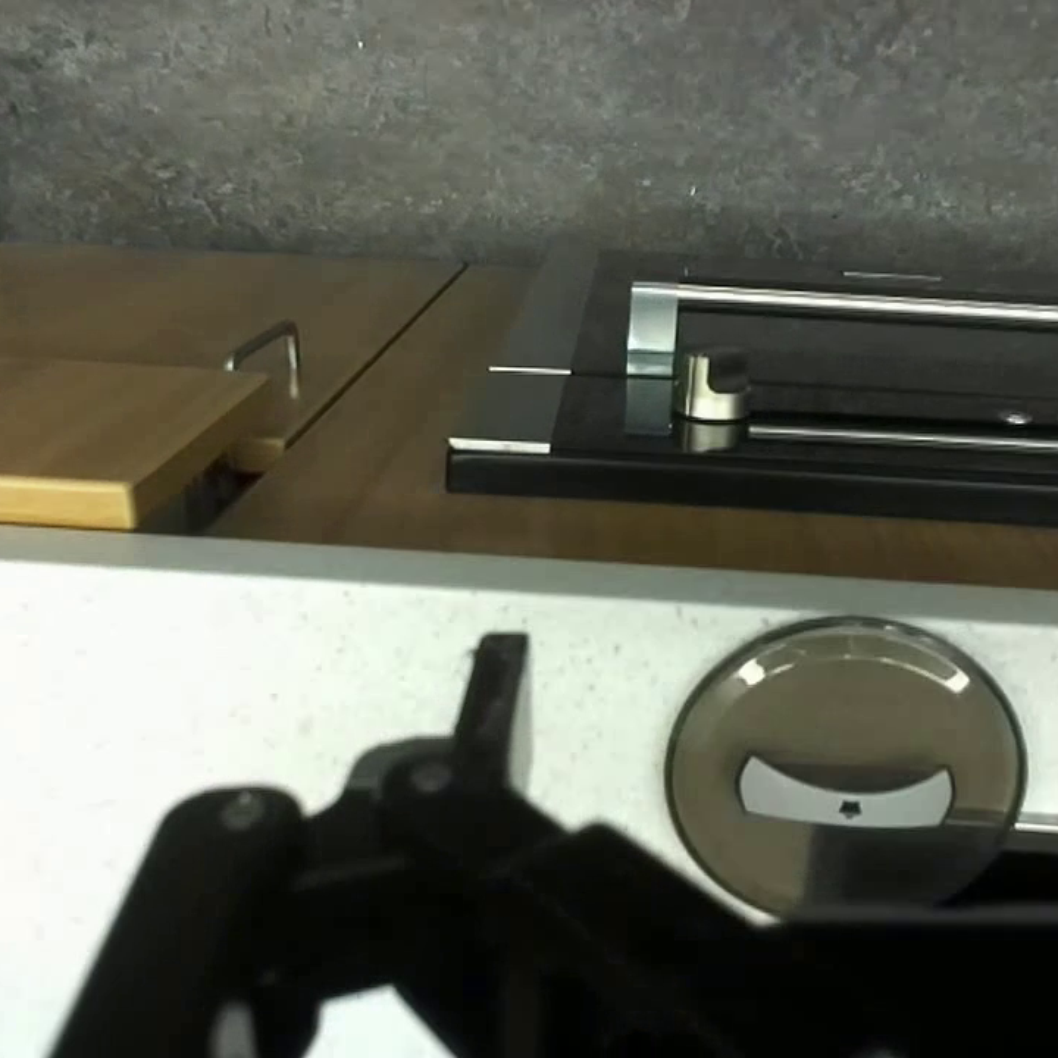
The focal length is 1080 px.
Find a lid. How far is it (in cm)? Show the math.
Location: (848, 769)
Opposite edges: (665, 776), (1023, 750)
Size in the image = sqrt((1023 - 665)^2 + (776 - 750)^2) = 359 px
Physical size: about 11.1 cm
Distance from the camera = focal length * physical size / size in the image = 1080 * 11.1 / 359 = 33.4 cm
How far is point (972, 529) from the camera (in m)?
0.445
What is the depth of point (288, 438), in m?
0.517
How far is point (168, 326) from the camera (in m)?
0.730
